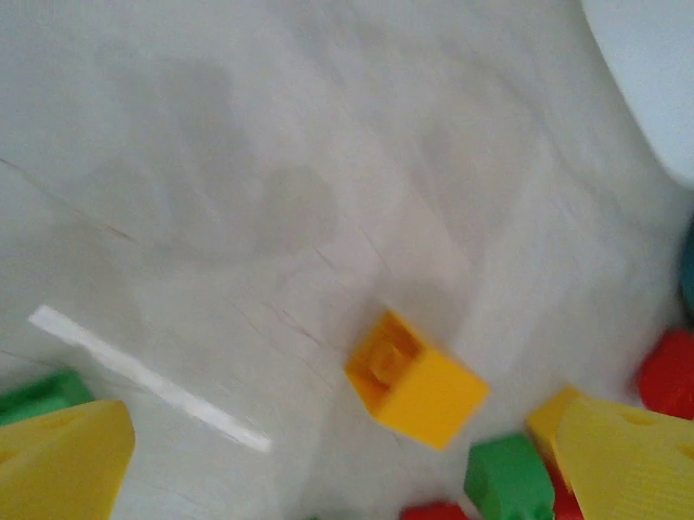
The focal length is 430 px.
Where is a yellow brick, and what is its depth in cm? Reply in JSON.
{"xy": [418, 379], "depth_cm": 14.5}
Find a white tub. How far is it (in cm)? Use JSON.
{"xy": [651, 76], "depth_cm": 14.6}
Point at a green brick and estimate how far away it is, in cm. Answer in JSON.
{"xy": [509, 477], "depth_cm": 20.3}
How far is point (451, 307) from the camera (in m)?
0.180
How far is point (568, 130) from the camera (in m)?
0.171
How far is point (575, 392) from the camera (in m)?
0.221
